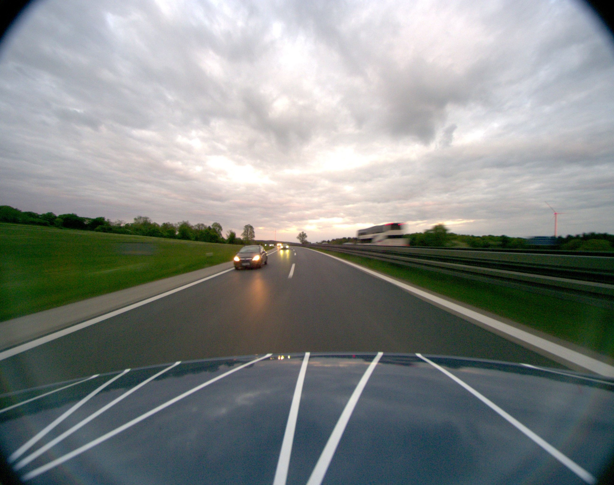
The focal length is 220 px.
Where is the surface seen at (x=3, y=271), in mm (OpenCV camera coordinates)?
(-18009, 1582, 12735)

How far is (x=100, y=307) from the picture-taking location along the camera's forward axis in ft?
20.0

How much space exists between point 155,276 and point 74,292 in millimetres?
3076

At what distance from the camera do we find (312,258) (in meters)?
21.9

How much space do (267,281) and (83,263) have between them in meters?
17.6

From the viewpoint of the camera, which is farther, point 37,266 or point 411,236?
point 411,236

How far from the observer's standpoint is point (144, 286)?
917 centimetres

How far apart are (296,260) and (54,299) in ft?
48.4

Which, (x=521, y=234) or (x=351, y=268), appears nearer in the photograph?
(x=351, y=268)

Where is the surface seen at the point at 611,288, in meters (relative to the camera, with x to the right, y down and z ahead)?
(6.31, 0.90, 4.48)

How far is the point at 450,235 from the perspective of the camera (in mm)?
35525

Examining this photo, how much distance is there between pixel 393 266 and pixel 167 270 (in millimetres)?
12858

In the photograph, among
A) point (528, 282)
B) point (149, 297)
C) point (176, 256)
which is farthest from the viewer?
point (176, 256)

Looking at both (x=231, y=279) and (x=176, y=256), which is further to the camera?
(x=176, y=256)

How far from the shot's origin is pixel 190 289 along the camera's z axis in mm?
8365

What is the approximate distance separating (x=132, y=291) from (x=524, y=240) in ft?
91.9

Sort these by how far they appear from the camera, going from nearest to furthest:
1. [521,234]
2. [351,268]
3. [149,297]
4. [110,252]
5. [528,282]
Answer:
[149,297], [528,282], [351,268], [521,234], [110,252]

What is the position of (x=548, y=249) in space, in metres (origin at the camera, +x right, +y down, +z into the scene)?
(20.33, 0.42, 18.25)

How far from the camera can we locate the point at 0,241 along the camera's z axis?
27326 millimetres

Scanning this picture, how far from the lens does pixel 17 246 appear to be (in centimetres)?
2247

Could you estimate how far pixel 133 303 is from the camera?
21.4 feet

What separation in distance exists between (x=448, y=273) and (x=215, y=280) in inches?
367

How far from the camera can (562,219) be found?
17426 millimetres
